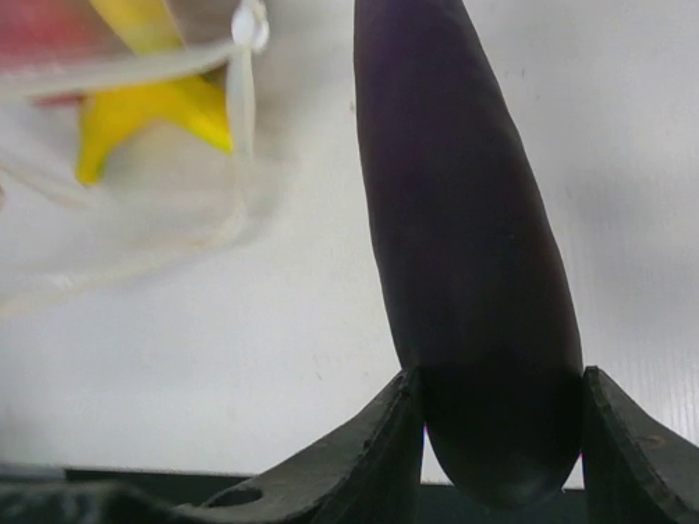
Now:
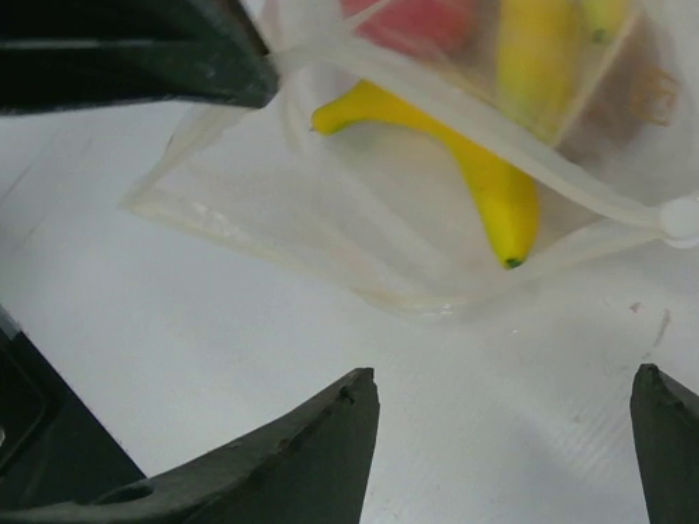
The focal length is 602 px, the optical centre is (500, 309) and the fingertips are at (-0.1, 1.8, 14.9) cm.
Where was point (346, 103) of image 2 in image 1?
[82, 150]
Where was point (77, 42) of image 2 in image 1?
out of view
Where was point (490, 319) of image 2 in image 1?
[284, 201]
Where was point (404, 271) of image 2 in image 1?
[211, 219]
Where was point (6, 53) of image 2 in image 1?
out of view
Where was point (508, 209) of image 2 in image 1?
[207, 118]
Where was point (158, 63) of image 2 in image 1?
out of view
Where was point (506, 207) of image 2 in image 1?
[205, 117]
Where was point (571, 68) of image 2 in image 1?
out of view
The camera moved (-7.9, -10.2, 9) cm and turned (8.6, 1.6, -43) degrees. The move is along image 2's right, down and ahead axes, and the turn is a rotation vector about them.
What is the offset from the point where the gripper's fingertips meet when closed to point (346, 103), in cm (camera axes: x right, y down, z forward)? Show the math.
In image 1: (82, 150)
Lens distortion: small
With the camera's turn undone = (82, 150) rotated by (-8.6, -1.6, 43) degrees = (265, 0)
Shift in y = 0 - 103 = -103 px
Pixels from centre = 0 - 309 = -309 px
Depth = (focal length · move down - pixels from centre · move ahead) / shift = (602 · (-10.2) - (-309) · 9) / (-103) = (-6140.4 - (-2781)) / (-103) = -3359.4 / (-103) = 32.6 cm
Right of the camera = (x - centre x) · depth / focal length = (346 - 500) · 32.6 / 602 = -8.3 cm
Down from the camera = (y - centre y) · depth / focal length = (103 - 309) · 32.6 / 602 = -11.2 cm
Offset = (right, down, depth) - fingertips = (-8.3, -11.2, 32.6) - (-0.1, 1.8, 14.9) = (-8.2, -13.0, 17.7) cm
Is that point where the fingertips would close? no
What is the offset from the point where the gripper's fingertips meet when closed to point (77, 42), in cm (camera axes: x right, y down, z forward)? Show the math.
In image 1: out of view, so can't triangulate
Depth ≈ 13.6 cm
Right of the camera = (x - centre x) · depth / focal length = (77 - 500) · 13.6 / 602 = -9.6 cm
Down from the camera = (y - centre y) · depth / focal length = (42 - 309) · 13.6 / 602 = -6.0 cm
Offset = (right, down, depth) - fingertips = (-9.6, -6.0, 13.6) - (-0.1, 1.8, 14.9) = (-9.5, -7.8, -1.3) cm
Is that point where the fingertips would close? no
